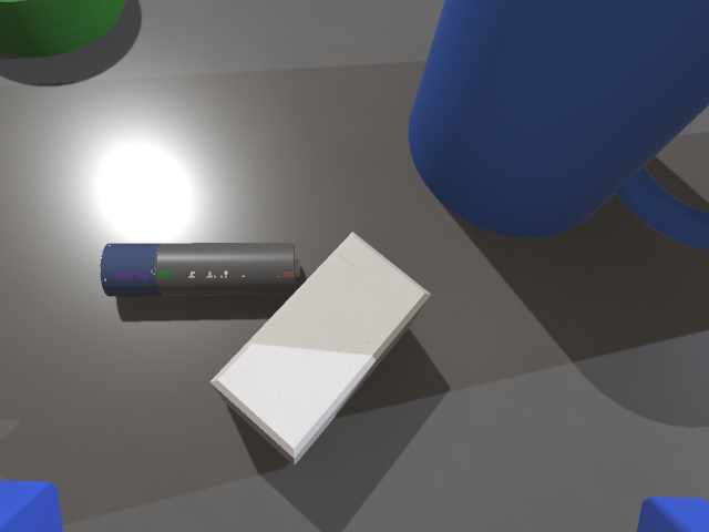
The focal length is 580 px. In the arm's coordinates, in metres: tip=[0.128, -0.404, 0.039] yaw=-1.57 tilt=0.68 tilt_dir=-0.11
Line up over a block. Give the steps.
Block: pixel (320, 347)
Where the gripper would land if it went straight down: (324, 508)
Error right in the picture ~ -0.004 m
Error up in the picture ~ 0.033 m
Picture right, in the arm's axes = (cos(yaw), sin(yaw)) = (cos(-1.57), sin(-1.57)) = (0.001, -1.000)
Picture up, in the arm's axes = (-sin(yaw), cos(yaw)) = (1.000, 0.001)
Move = error right * picture right + error up * picture up = -0.004 * (0.001, -1.000) + 0.033 * (1.000, 0.001) = (0.033, 0.004) m
New position = tip + move = (0.128, -0.404) + (0.033, 0.004) = (0.161, -0.400) m
Length of the move = sqrt(0.033**2 + 0.004**2) = 0.033 m
Already lined up (within 0.02 m)? 0.033 >= 0.02, so no
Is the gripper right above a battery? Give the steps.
Battery: pixel (198, 268)
Where the gripper would land if it went straight down: (324, 508)
Error right in the picture ~ -0.036 m
Error up in the picture ~ 0.057 m
Picture right, in the arm's axes = (cos(yaw), sin(yaw)) = (cos(-1.57), sin(-1.57)) = (0.001, -1.000)
Picture up, in the arm's axes = (-sin(yaw), cos(yaw)) = (1.000, 0.001)
Move = error right * picture right + error up * picture up = -0.036 * (0.001, -1.000) + 0.057 * (1.000, 0.001) = (0.057, 0.036) m
New position = tip + move = (0.128, -0.404) + (0.057, 0.036) = (0.185, -0.368) m
Length of the move = sqrt(0.057**2 + 0.036**2) = 0.067 m
Lined up (within 0.02 m)? 0.067 >= 0.02, so no
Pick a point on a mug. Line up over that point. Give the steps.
Mug: pixel (559, 111)
Where the gripper would land if it went straight down: (324, 508)
Error right in the picture ~ 0.044 m
Error up in the picture ~ 0.081 m
Picture right, in the arm's axes = (cos(yaw), sin(yaw)) = (cos(-1.57), sin(-1.57)) = (0.001, -1.000)
Picture up, in the arm's axes = (-sin(yaw), cos(yaw)) = (1.000, 0.001)
Move = error right * picture right + error up * picture up = 0.044 * (0.001, -1.000) + 0.081 * (1.000, 0.001) = (0.081, -0.044) m
New position = tip + move = (0.128, -0.404) + (0.081, -0.044) = (0.209, -0.448) m
Length of the move = sqrt(0.081**2 + (-0.044)**2) = 0.092 m
Already lined up (within 0.02 m)? 0.092 >= 0.02, so no
